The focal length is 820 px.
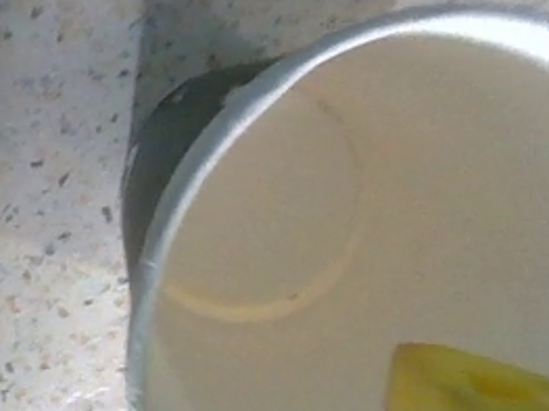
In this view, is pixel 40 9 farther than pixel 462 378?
Yes

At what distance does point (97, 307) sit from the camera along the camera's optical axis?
0.209m

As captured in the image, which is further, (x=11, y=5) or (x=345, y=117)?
(x=345, y=117)

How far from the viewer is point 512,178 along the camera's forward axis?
0.518ft

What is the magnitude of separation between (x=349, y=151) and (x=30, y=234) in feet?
0.281

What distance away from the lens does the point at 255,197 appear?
215 millimetres

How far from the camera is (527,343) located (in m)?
0.161

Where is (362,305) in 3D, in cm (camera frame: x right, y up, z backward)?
(2.0, -2.3, -20.7)

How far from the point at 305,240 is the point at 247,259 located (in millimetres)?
16

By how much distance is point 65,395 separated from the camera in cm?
21.1

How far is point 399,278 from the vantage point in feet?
0.657

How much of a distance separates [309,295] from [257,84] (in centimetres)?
12.4

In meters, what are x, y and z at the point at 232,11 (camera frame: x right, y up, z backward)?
(-0.010, 0.049, -0.204)

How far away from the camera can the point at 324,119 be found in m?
0.216

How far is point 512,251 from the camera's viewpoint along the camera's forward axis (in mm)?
165

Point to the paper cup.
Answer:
[460,280]
